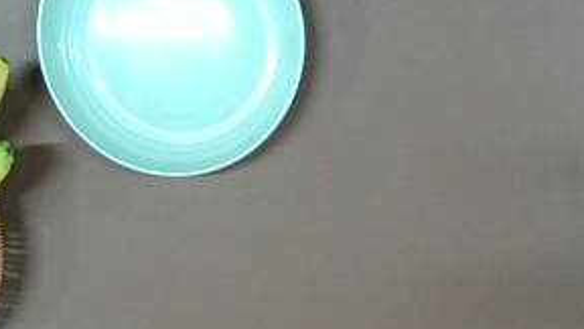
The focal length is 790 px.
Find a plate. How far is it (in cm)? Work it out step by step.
Location: (167, 27)
Edge pixels: (37, 37), (305, 37)
Span in pixels = 305 − 37 = 268 px
True span ≈ 19.7 cm
Depth = focal length × true span / span in pixels = 790 × 19.7 / 268 = 58.1 cm
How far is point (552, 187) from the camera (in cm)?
60.9
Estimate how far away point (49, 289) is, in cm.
64.5
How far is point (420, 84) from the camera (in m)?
0.597
